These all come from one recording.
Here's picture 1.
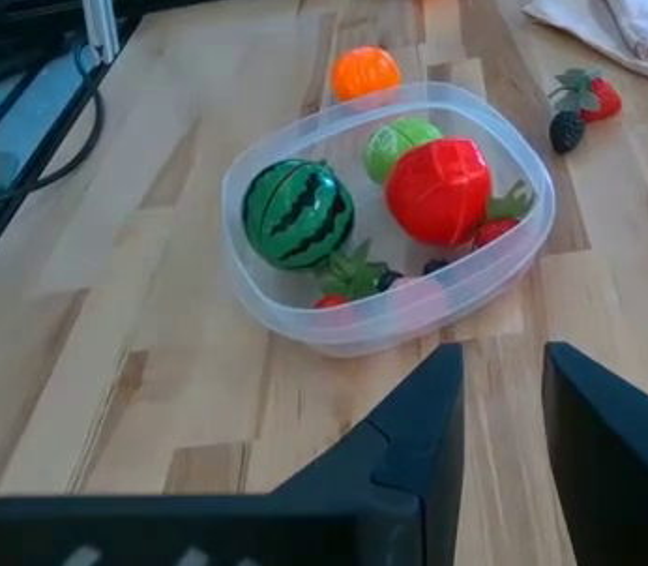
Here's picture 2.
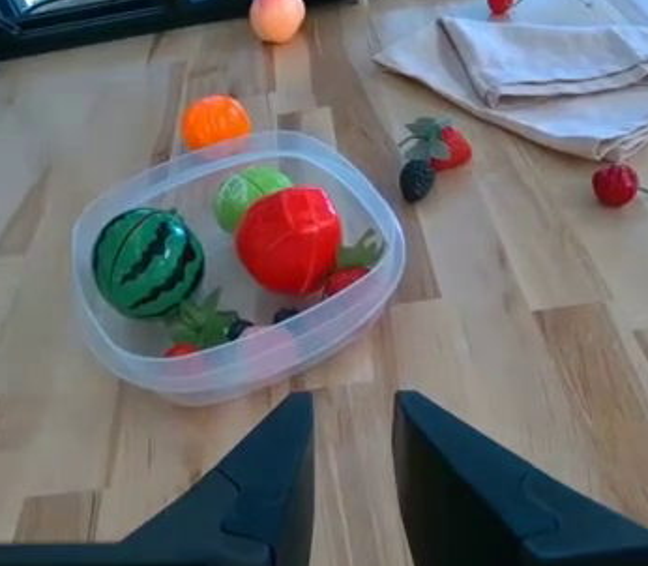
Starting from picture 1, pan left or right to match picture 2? Right
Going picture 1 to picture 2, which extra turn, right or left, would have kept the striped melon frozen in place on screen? Left
